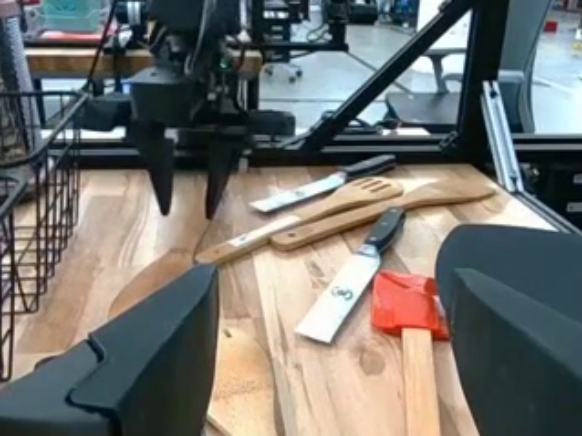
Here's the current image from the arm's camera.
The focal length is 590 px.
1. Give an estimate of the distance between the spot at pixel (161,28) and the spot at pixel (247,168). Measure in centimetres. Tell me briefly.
It's about 36.4 cm.
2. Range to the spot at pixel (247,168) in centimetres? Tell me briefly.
Roughly 79.9 cm from the viewpoint.
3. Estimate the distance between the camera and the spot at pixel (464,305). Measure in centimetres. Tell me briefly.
It's roughly 9.9 cm from the lens.
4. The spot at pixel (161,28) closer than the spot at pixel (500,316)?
no
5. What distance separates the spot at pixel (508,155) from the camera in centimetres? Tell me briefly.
I'd say 75.8 cm.
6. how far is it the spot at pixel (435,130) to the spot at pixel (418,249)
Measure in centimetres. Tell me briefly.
I'd say 38.4 cm.
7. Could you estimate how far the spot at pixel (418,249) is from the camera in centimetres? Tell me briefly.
The depth is 57.1 cm.
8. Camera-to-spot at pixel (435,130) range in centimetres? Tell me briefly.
The spot at pixel (435,130) sits about 90.5 cm away.
